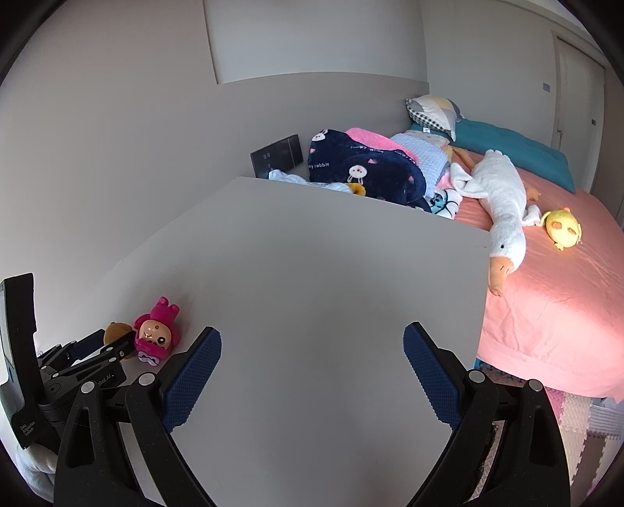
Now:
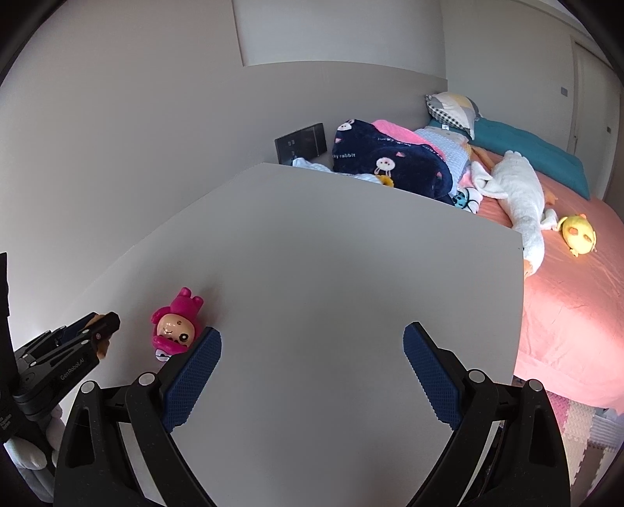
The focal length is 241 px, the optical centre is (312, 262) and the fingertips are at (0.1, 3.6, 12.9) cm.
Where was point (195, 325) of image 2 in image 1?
[172, 330]
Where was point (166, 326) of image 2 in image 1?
[146, 331]
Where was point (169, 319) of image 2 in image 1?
[149, 324]
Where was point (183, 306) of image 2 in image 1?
[161, 313]
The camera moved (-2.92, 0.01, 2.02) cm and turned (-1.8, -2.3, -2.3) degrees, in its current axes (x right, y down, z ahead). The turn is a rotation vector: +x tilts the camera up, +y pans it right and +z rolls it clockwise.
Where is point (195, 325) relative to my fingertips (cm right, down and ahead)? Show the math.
Same point in image 1: (172, 330)
Lens distortion: too large to triangulate
Depth ≈ 18.4 cm
Right of the camera ≈ -10.0 cm
Down from the camera ≈ 5.4 cm
From the fingertips = (right, down, depth) - fingertips = (-10.0, 5.4, 18.4) - (0.1, 3.6, 12.9) = (-10.1, 1.8, 5.5) cm
Is that point where the fingertips would close? no
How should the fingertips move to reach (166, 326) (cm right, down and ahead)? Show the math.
Same point in image 1: (146, 331)
Lens distortion: too large to triangulate
Depth ≈ 15.6 cm
Right of the camera ≈ -11.3 cm
Down from the camera ≈ 5.0 cm
From the fingertips = (right, down, depth) - fingertips = (-11.3, 5.0, 15.6) - (0.1, 3.6, 12.9) = (-11.4, 1.4, 2.7) cm
Is that point where the fingertips would close? no
